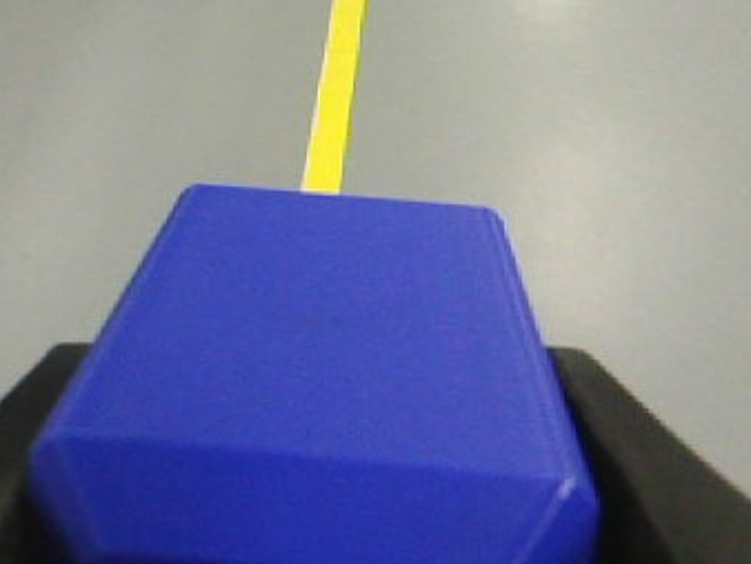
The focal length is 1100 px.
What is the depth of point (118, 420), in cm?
9.4
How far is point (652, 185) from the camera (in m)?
1.612
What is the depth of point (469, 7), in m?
1.960
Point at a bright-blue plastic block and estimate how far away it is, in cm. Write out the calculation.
Location: (312, 387)
Edges: (32, 452), (583, 452)
Size in the image = 583 − 32 = 551 px
Actual size ≈ 4.6 cm
Depth = focal length × actual size / size in the image = 1100 × 4.6 / 551 = 9.2 cm
